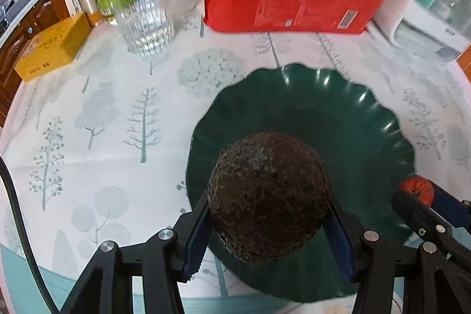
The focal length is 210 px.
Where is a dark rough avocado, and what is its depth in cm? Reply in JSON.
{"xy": [269, 186], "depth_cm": 8.2}
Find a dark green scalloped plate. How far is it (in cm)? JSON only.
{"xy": [336, 115], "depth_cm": 23.0}
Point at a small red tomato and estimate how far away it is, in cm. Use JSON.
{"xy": [416, 184], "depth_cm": 12.7}
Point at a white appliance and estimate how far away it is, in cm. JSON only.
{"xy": [423, 17], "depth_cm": 24.6}
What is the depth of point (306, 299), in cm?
13.1
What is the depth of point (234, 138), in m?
0.198
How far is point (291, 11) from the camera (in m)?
0.255
